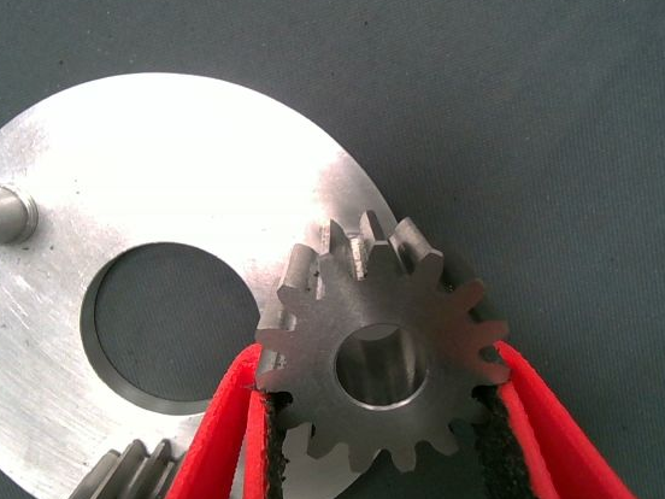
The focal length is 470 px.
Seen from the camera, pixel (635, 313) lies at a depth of fourteen centimetres.
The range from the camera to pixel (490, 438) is eight centimetres.
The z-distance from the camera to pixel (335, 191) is twelve centimetres.
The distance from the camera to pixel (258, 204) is twelve centimetres.
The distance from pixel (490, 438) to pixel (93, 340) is eleven centimetres.
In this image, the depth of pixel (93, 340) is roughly thirteen centimetres.
